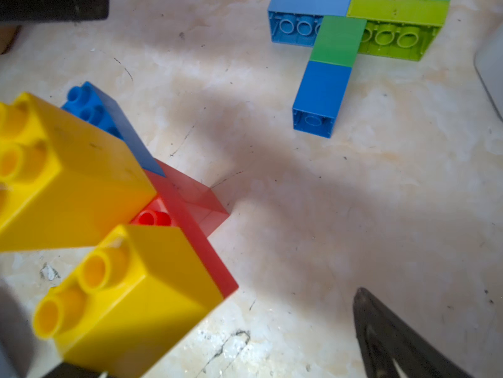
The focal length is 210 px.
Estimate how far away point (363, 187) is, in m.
0.161
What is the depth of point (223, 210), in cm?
17.2
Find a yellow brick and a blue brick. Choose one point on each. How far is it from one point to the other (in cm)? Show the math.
Yellow brick: pixel (53, 181), depth ≈ 5.4 cm
Blue brick: pixel (321, 91), depth ≈ 15.1 cm
Gap across the image ≈ 12.0 cm
Depth gap = 15.1 - 5.4 = 9.7 cm
Straight-line distance = sqrt(gap across the image^2 + depth gap^2) = sqrt(12.0^2 + 9.7^2) = 15.4 cm
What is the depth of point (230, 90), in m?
0.207
